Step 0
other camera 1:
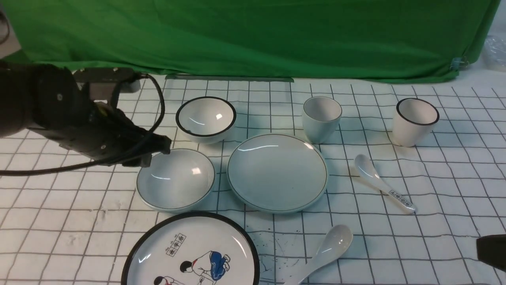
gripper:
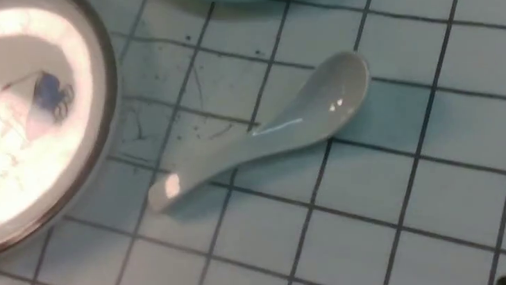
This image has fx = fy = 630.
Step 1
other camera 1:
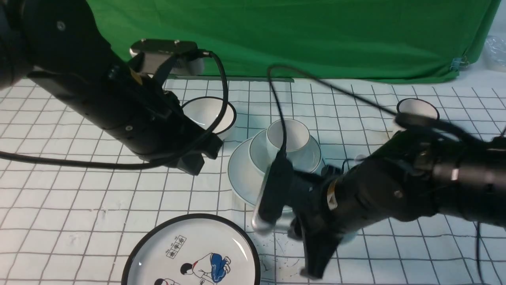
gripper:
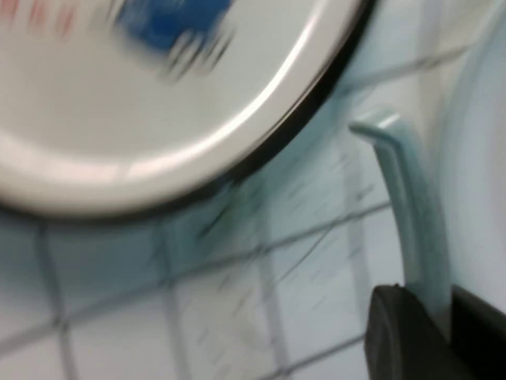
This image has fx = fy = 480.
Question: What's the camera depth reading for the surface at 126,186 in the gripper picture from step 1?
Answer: Approx. 172 mm.

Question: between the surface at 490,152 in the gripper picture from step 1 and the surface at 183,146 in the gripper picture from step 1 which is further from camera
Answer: The surface at 490,152 in the gripper picture from step 1.

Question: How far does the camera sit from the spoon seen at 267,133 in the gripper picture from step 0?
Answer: Approx. 353 mm.

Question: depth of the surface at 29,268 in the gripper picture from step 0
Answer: Approx. 383 mm.

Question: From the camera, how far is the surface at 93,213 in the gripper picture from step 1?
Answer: Approx. 166 mm.

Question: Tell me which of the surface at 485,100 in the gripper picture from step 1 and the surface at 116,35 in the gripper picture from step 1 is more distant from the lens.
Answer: The surface at 485,100 in the gripper picture from step 1.

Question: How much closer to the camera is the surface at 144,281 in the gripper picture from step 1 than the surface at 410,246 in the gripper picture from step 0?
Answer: 124 mm.

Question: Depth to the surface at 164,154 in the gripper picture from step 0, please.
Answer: Approx. 378 mm.

